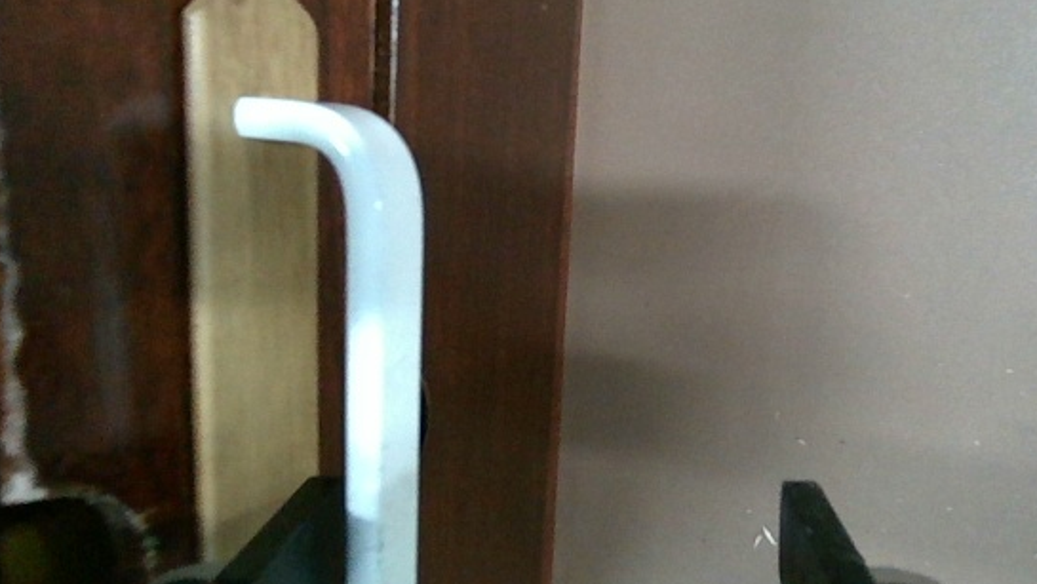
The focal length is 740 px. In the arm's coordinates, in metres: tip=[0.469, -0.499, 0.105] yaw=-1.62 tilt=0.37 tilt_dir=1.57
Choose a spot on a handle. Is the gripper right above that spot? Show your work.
Handle: pixel (385, 347)
Where the gripper would land: (695, 378)
Gap right in the image ≈ -0.013 m
Gap up in the image ≈ 0.048 m
Image right, in the arm's axes = (cos(yaw), sin(yaw)) = (cos(-1.62), sin(-1.62)) = (-0.049, -0.999)
Image up, in the arm's axes = (-sin(yaw), cos(yaw)) = (0.999, -0.049)
Move = gap right · image right + gap up · image up = -0.013 · (-0.049, -0.999) + 0.048 · (0.999, -0.049) = (0.049, 0.011) m
New position = tip + move = (0.469, -0.499) + (0.049, 0.011) = (0.518, -0.488) m
Distance to move = √(0.049² + 0.011²) = 0.050 m
Lined up (within 0.02 m)? 0.050 ≥ 0.02, so no
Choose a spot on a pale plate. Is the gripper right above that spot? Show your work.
Pale plate: pixel (250, 271)
Where the gripper would land: (695, 378)
Gap right in the image ≈ -0.043 m
Gap up in the image ≈ 0.060 m
Image right, in the arm's axes = (cos(yaw), sin(yaw)) = (cos(-1.62), sin(-1.62)) = (-0.049, -0.999)
Image up, in the arm's axes = (-sin(yaw), cos(yaw)) = (0.999, -0.049)
Move = gap right · image right + gap up · image up = -0.043 · (-0.049, -0.999) + 0.060 · (0.999, -0.049) = (0.062, 0.040) m
New position = tip + move = (0.469, -0.499) + (0.062, 0.040) = (0.531, -0.459) m
Distance to move = √(0.062² + 0.040²) = 0.074 m
Lined up (within 0.02 m)? 0.074 ≥ 0.02, so no
